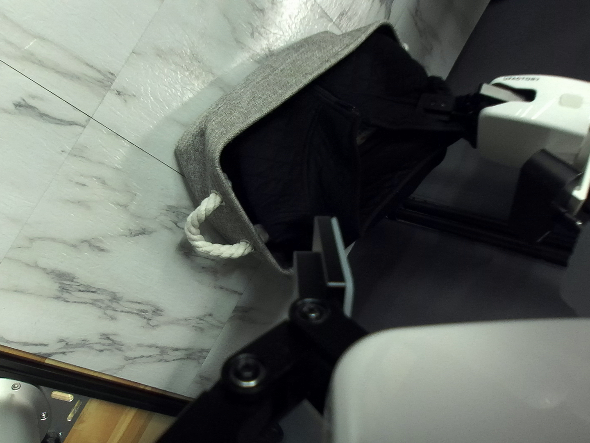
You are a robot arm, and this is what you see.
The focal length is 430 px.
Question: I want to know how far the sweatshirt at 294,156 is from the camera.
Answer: About 0.491 metres.

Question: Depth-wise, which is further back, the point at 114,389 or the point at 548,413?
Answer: I'd go with the point at 114,389.

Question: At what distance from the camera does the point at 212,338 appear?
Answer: Its depth is about 0.637 metres.

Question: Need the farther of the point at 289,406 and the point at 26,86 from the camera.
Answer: I'd go with the point at 26,86.

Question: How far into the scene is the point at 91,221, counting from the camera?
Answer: Estimated at 0.504 metres.

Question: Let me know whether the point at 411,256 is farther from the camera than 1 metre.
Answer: nope

